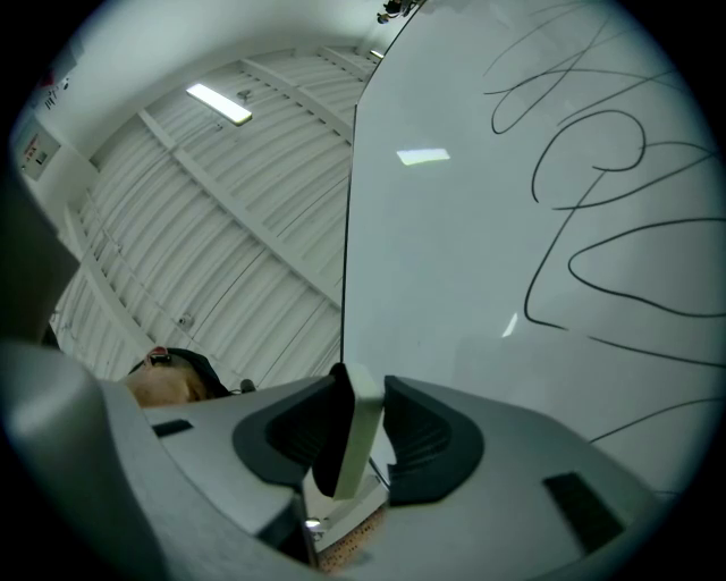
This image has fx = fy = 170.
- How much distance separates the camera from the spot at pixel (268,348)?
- About 144 cm
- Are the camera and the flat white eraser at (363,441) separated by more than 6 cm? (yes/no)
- Yes
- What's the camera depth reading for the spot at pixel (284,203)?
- About 153 cm
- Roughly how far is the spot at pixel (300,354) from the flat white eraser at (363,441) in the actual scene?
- About 167 cm
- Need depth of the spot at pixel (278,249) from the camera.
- About 133 cm
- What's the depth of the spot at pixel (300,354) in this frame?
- About 156 cm
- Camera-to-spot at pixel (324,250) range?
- About 169 cm
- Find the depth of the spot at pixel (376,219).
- About 32 cm
